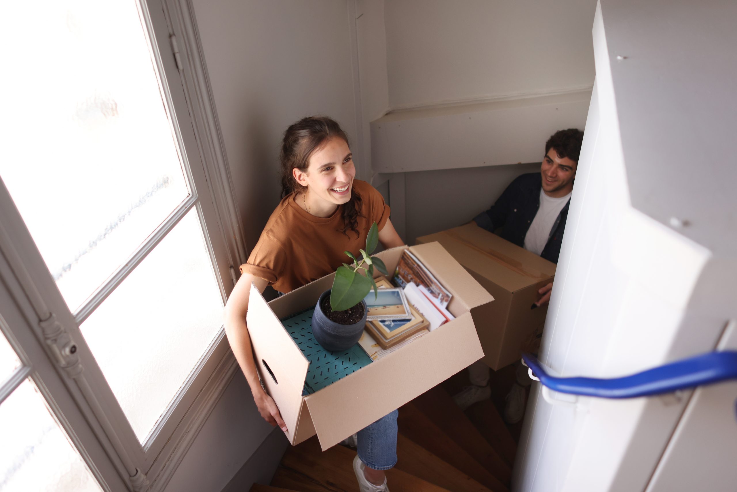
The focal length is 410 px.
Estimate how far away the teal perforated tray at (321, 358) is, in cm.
116.5
